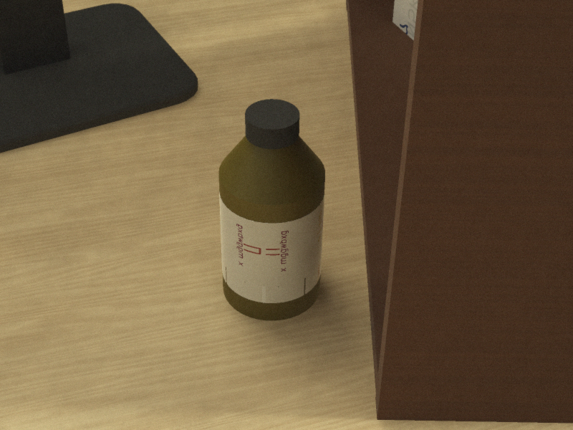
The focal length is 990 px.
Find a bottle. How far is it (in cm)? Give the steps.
Location: (271, 216)
Edge pixels: (220, 209), (323, 209)
Span in pixels = 323 - 220 = 103 px
Physical span ≈ 5.9 cm
Depth = focal length · physical span / span in pixels = 990 · 5.9 / 103 = 56.7 cm
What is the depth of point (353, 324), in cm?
60.0
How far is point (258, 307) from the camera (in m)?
0.59
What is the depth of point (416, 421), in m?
0.54
